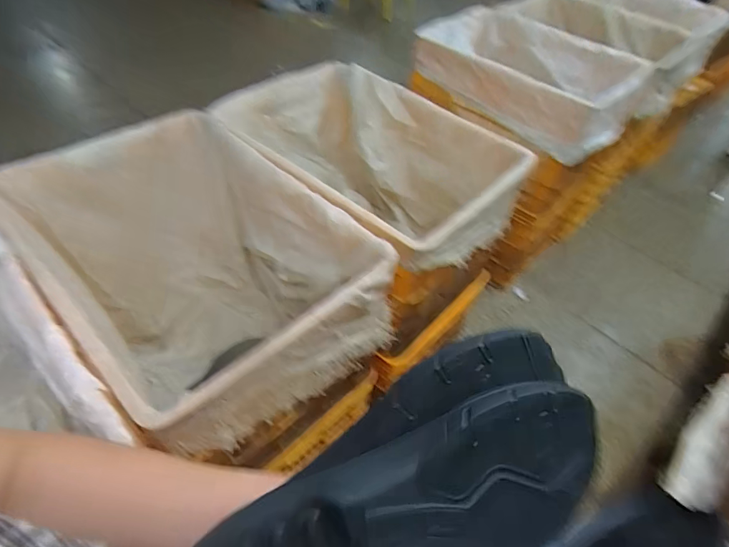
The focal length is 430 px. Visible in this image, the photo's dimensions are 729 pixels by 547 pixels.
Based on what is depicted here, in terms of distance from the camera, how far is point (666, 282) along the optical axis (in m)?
1.85

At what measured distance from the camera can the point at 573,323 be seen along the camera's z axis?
5.800 feet

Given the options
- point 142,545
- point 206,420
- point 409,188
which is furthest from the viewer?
point 409,188

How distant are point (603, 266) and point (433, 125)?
4.175ft

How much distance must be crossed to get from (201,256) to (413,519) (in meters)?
1.01

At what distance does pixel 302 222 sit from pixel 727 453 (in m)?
1.13

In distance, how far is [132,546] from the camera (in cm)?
26.7

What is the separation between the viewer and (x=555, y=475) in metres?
0.26

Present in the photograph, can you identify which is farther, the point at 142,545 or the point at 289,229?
the point at 289,229

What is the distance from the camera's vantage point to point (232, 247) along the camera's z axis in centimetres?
106.1

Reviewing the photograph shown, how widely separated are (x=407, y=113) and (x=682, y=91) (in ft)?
5.41

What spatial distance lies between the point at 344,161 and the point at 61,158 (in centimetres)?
71.4

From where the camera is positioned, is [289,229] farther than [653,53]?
No

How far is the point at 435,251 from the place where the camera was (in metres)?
0.80

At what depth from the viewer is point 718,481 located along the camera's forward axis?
1003mm

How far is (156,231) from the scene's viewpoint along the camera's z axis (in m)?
1.09

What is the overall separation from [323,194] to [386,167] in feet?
1.46

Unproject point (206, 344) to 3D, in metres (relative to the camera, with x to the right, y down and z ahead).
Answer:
(-0.394, 0.178, 1.062)

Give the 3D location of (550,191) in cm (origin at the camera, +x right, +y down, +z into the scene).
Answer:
(63.9, -27.9, 146.6)

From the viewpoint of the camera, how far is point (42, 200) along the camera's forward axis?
0.90m

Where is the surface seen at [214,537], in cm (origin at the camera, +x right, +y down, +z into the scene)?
(-7.5, 13.3, 20.9)

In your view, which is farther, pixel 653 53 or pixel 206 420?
pixel 653 53

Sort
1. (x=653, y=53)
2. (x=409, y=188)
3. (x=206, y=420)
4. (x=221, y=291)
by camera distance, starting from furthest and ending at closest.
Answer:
(x=653, y=53), (x=409, y=188), (x=221, y=291), (x=206, y=420)
